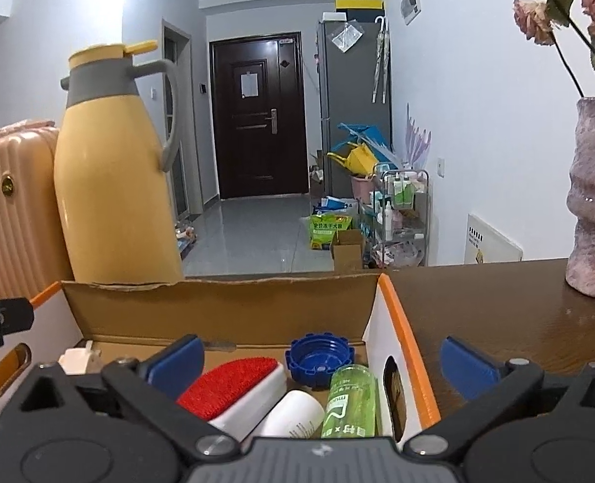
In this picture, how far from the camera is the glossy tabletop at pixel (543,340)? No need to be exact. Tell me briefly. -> 0.3 m from the camera.
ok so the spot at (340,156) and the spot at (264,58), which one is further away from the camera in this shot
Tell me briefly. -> The spot at (264,58) is the farther one.
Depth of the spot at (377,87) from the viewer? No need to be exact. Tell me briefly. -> It's about 2.6 m away.
